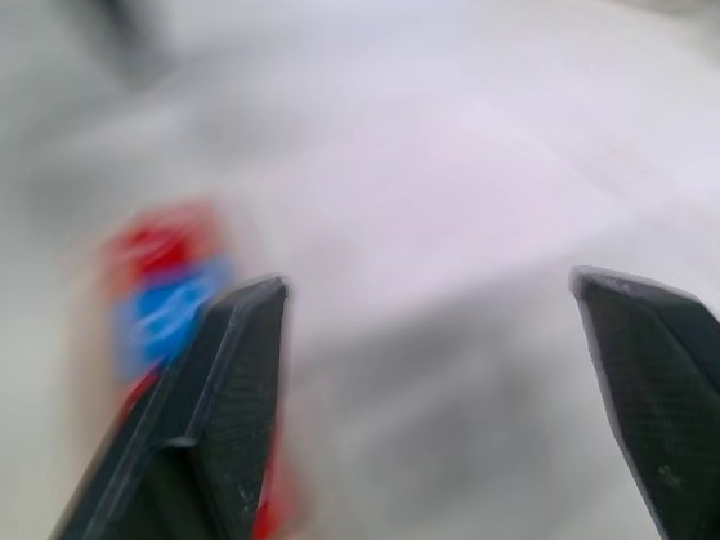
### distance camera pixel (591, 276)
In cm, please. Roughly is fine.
The depth is 10 cm.

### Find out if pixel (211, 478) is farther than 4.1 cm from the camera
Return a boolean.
True

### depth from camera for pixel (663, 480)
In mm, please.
Around 72 mm.

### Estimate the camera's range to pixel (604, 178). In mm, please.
Depth: 249 mm.

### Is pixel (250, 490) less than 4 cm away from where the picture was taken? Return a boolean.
False

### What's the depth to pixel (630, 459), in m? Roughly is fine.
Close to 0.08 m.

